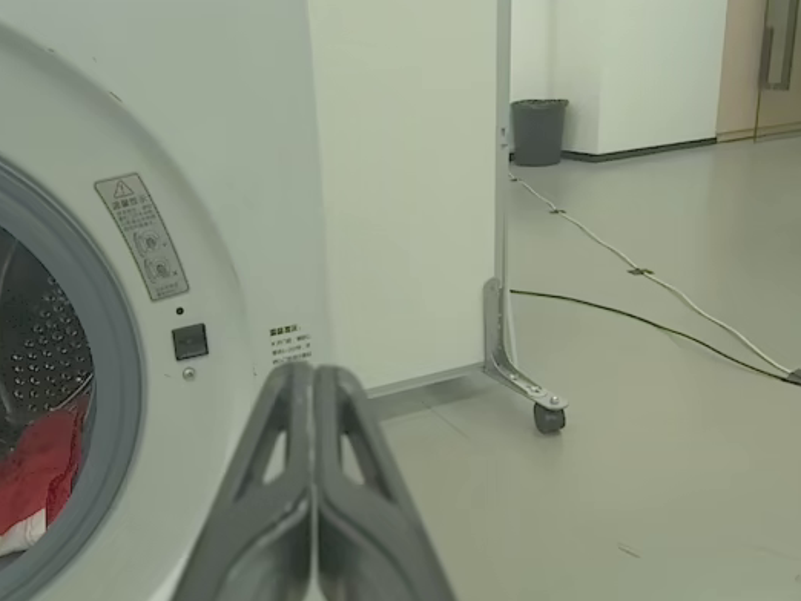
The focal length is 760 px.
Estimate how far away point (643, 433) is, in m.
1.25
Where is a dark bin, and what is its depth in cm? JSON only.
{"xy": [531, 112], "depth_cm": 338.6}
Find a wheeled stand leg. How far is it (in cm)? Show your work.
Pixel: (551, 411)
Endpoints: (483, 309), (551, 433)
Size in the image = sqrt((551 - 483)^2 + (433 - 309)^2) = 141 px
True size: about 24.6 cm
Depth = focal length * true size / size in the image = 760 * 24.6 / 141 = 132.6 cm
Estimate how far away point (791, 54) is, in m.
3.59
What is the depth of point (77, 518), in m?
0.47
